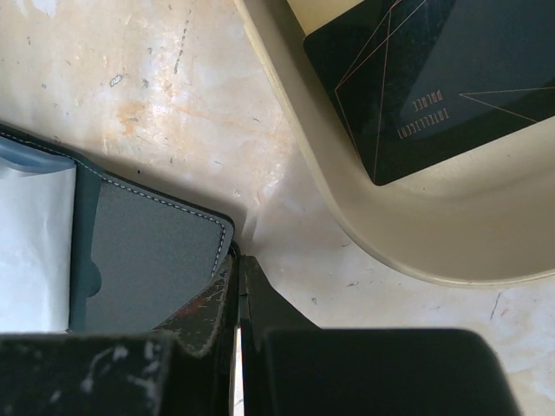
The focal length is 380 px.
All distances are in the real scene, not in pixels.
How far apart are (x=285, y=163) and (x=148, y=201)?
6.0cm

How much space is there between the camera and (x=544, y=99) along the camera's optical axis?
10.8 centimetres

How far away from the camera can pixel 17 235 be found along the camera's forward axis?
143mm

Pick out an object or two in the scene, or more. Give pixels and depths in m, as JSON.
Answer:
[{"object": "gold-rimmed oval tray", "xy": [370, 225], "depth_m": 0.105}, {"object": "black card", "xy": [473, 78], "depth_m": 0.107}]

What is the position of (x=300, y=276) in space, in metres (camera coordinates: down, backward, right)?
(0.028, -0.154, 0.009)

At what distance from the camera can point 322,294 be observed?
155 mm

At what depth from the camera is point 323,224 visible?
0.144 m

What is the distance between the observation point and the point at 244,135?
0.138m

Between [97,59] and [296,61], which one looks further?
[97,59]

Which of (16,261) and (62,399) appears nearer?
(62,399)

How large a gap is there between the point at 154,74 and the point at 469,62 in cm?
10.3

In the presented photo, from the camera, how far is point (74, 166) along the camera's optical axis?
0.154 metres

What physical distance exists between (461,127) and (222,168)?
0.269ft

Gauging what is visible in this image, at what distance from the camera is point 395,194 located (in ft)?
0.419

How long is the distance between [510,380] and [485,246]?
81 millimetres

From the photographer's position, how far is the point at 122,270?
169 millimetres

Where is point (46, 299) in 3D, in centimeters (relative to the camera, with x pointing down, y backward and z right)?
(4.1, -16.2, -10.5)

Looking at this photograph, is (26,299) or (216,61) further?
(26,299)
